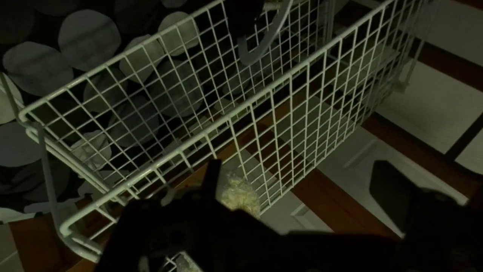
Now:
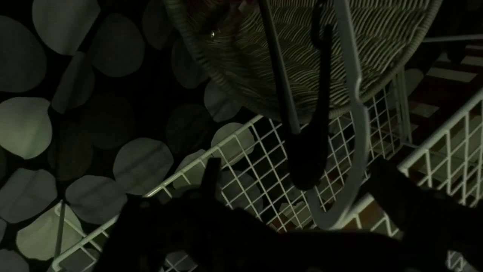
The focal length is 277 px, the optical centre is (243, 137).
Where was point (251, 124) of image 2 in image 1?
[207, 10]
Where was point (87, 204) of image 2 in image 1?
[29, 73]
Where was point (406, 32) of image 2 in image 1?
out of view
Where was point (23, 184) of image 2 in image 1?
out of view
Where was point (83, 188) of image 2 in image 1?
[24, 56]
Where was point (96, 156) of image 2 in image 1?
[38, 22]
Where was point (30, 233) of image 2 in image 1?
out of view
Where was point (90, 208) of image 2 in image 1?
[32, 79]
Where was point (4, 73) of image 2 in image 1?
out of view
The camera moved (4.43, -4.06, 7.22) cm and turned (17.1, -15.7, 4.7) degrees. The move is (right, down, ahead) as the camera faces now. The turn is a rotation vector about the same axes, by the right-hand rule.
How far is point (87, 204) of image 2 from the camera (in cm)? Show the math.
Same point in image 1: (29, 73)
Lens distortion: small
Corrected for the turn = (29, 73) rotated by (-17.1, 15.7, -4.7) degrees = (133, 172)
Shift in x = 133 - 87 = 46 px
Pixels from centre = 133 - 243 = -110 px
Depth = (focal length · move right - pixels from centre · move ahead) / shift = (277 · 4.43 - (-110) · 7.22) / 46 = (1227.11 - (-794.2)) / 46 = 2021.31 / 46 = 43.9 cm
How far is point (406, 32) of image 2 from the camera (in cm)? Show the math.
Same point in image 1: out of view, so can't triangulate
Depth by eye ≈ 28.6 cm
